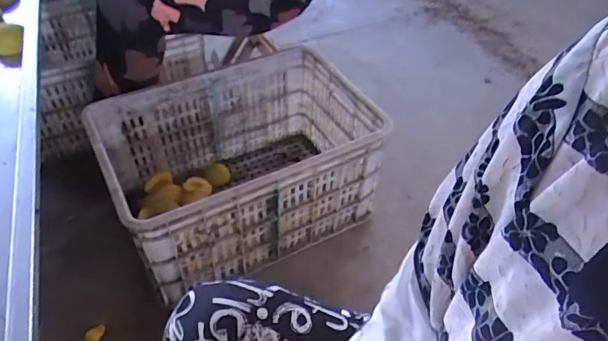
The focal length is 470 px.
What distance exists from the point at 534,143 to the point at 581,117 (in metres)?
0.024

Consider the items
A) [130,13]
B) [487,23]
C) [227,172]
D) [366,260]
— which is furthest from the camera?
[487,23]

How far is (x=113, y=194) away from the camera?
30.56 inches

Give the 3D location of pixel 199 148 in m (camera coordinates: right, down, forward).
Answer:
(-0.258, -0.054, 1.152)

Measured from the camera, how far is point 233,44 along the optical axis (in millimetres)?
1464

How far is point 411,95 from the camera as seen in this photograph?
5.206ft

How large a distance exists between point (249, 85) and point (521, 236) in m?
0.946

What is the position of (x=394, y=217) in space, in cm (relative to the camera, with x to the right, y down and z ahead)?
(21.8, 11.3, 113.2)

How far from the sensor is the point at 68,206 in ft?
3.797

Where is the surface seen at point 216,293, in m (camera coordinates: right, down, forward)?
(-0.082, 0.116, 0.441)

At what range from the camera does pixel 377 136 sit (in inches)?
35.27

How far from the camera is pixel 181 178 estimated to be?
3.808ft

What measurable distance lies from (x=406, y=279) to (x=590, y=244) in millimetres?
187

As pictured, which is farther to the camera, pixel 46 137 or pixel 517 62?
pixel 517 62

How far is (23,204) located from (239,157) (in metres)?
0.734

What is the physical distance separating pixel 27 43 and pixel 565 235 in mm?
811

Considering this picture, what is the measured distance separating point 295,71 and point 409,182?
63.7cm

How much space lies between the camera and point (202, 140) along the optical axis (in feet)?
3.750

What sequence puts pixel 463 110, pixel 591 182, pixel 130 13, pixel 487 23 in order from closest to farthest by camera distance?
pixel 591 182
pixel 130 13
pixel 463 110
pixel 487 23

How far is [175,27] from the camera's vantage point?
42.53 inches

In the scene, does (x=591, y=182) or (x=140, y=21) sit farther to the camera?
(x=140, y=21)

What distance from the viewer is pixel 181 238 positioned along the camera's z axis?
0.807 meters

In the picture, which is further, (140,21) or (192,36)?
(192,36)
